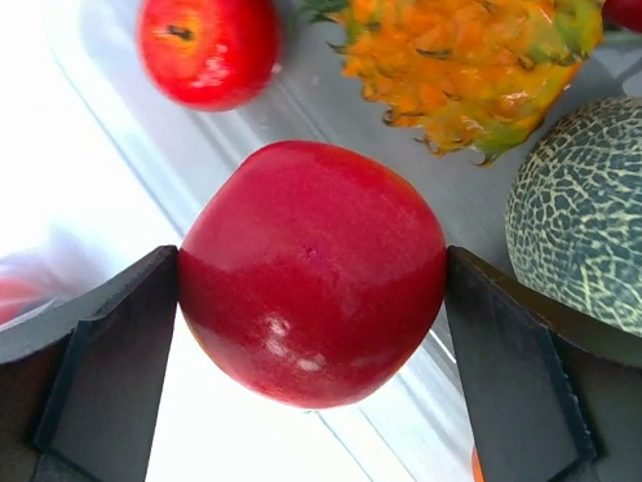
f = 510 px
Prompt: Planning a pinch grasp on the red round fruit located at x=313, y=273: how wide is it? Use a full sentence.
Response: Measured across, the red round fruit located at x=313, y=273 comes to 0.065 metres.

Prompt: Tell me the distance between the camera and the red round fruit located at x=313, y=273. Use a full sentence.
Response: Looking through the camera, the red round fruit located at x=313, y=273 is about 0.115 metres away.

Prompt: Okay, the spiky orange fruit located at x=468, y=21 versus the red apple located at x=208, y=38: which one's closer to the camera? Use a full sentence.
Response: Depth-wise, of the spiky orange fruit located at x=468, y=21 and the red apple located at x=208, y=38, the nearer is the spiky orange fruit.

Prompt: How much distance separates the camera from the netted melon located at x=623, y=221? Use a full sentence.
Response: From the lens, the netted melon located at x=623, y=221 is about 0.165 metres away.

